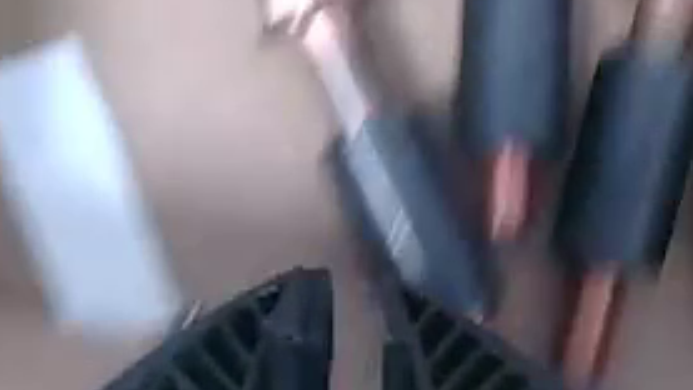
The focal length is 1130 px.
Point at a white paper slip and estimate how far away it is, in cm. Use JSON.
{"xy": [43, 118], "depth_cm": 18.5}
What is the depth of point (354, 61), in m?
0.177
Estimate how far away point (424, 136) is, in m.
0.178
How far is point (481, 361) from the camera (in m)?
0.118
